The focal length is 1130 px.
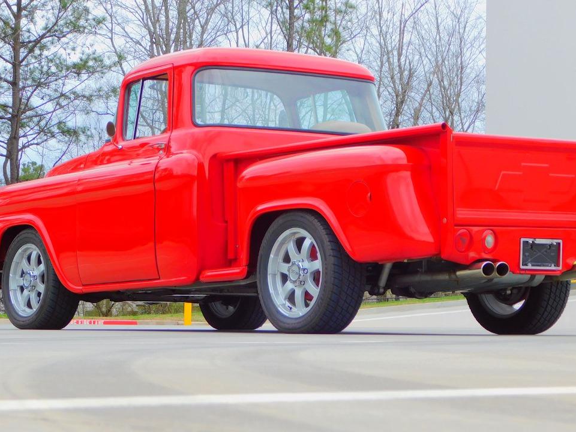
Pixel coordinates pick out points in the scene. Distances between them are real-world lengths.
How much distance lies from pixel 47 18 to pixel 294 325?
2559 cm

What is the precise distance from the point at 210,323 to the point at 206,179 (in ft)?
11.3

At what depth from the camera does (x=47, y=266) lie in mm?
10693

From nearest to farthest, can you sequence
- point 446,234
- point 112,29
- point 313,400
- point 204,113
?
point 313,400 < point 446,234 < point 204,113 < point 112,29

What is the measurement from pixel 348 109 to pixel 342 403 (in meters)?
6.90

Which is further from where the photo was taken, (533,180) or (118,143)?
(118,143)

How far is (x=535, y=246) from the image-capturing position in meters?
7.84

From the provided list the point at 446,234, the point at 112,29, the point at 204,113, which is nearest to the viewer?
the point at 446,234

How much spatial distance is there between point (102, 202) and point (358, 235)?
310 centimetres

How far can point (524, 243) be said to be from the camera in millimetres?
7778

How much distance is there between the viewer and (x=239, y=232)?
28.4 feet

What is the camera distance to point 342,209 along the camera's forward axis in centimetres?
762

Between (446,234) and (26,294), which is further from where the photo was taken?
(26,294)

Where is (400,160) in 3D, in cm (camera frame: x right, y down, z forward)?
(73, -36, 733)

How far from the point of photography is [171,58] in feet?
32.2

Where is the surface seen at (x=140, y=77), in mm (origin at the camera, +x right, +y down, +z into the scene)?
(-1322, -1247, 10161)

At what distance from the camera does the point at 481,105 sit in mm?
48556

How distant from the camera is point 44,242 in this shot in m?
10.6

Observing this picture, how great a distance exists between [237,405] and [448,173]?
434cm

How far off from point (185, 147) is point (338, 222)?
1976mm

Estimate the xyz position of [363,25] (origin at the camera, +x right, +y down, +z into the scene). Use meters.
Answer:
(2.78, -7.03, 41.57)

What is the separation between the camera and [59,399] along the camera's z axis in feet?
11.4
